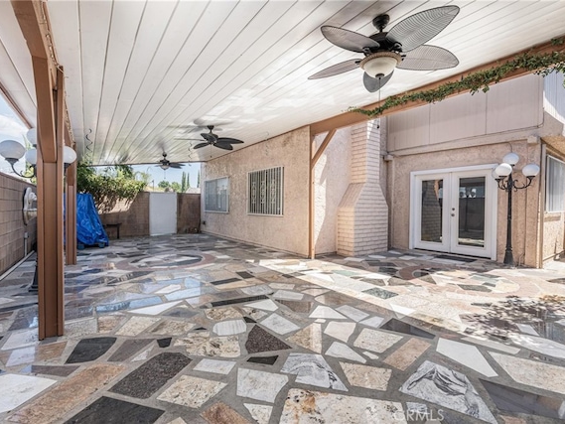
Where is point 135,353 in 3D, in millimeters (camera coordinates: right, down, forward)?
(-1146, 1101, 2345)

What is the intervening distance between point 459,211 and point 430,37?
5355 millimetres

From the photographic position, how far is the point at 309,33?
277 centimetres

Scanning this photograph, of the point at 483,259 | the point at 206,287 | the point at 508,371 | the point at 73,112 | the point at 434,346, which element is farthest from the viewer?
the point at 483,259

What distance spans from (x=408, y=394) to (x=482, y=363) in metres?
0.76

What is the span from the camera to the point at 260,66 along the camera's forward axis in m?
3.42

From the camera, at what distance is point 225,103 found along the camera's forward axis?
4.73 meters

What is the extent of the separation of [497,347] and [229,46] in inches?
143

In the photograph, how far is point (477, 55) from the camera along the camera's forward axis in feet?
10.4

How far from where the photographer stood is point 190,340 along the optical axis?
2561 millimetres

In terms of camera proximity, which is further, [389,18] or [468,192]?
[468,192]

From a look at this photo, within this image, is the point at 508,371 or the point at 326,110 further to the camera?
the point at 326,110

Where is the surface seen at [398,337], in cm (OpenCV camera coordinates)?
(102, 110, 257)

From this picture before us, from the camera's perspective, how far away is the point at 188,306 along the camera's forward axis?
339cm

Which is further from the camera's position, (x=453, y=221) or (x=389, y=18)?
(x=453, y=221)

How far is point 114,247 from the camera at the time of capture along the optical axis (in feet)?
26.2

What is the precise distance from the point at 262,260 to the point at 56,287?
3782mm

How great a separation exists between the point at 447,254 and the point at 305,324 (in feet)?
17.0

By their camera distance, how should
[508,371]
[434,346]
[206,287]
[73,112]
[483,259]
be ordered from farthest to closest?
[483,259] → [73,112] → [206,287] → [434,346] → [508,371]

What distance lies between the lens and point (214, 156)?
10180 mm

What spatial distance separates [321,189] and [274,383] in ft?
16.1

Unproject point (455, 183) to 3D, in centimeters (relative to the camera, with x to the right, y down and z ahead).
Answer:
(390, -65, 657)

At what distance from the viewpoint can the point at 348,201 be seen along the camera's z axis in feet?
21.9
